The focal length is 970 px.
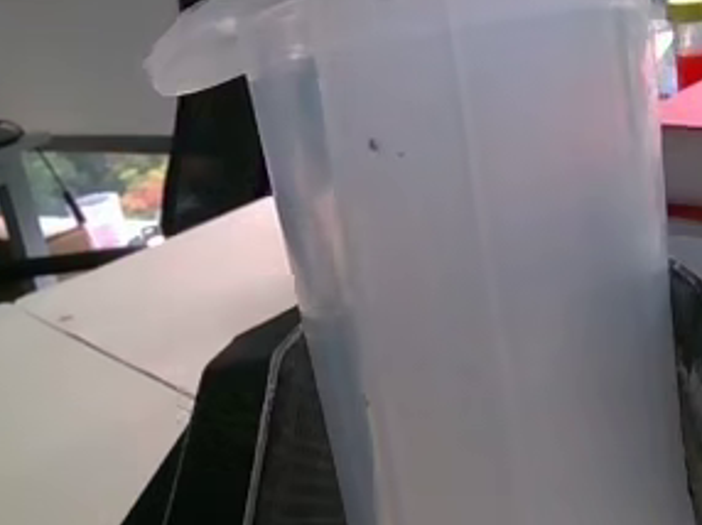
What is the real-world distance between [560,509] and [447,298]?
0.070 ft

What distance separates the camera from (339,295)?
0.08 m

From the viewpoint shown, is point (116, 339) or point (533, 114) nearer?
point (533, 114)

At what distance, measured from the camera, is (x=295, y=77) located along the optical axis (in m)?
0.08

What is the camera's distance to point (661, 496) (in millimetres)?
84

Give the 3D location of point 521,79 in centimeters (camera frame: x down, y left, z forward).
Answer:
(-1.4, -1.3, 7.3)

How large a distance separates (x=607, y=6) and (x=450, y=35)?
1.3 cm

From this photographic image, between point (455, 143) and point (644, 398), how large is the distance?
28 millimetres

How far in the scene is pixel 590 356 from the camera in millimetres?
78

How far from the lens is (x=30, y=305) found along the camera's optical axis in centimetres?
58.8

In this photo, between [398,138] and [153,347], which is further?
[153,347]

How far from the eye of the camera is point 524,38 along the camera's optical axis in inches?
2.86

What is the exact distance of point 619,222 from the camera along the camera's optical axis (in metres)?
0.08

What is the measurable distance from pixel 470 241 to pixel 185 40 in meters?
0.03

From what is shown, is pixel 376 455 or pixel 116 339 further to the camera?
pixel 116 339

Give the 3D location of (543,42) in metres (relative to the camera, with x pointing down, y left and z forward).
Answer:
(-0.017, -0.015, 0.073)

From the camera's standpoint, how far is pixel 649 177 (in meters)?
0.08

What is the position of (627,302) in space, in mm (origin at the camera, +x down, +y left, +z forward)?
(3, -23, 79)

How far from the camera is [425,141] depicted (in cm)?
7.5

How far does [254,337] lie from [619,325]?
33mm
